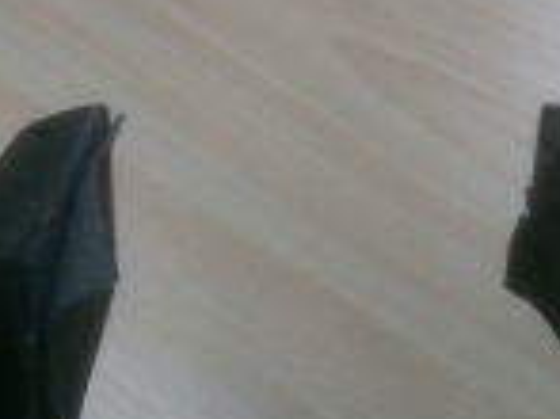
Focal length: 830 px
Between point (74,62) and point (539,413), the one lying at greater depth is point (74,62).
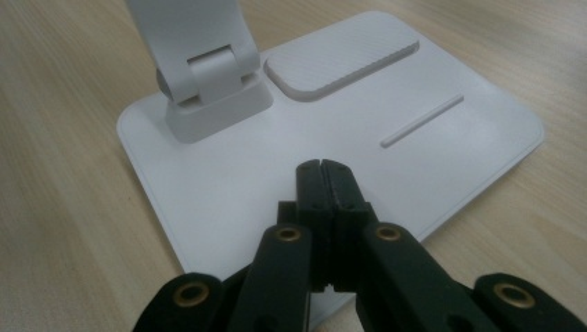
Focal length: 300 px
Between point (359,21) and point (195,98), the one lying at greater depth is point (359,21).
